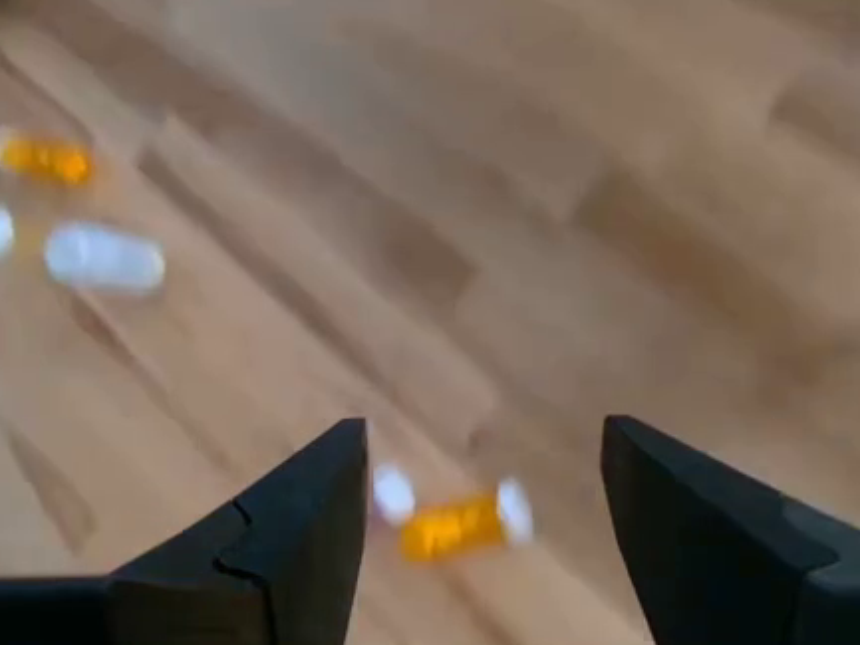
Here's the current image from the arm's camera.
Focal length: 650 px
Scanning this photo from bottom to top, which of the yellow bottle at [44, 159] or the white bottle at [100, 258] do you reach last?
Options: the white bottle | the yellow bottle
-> the yellow bottle
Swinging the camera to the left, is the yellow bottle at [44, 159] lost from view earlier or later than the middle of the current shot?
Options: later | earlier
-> later
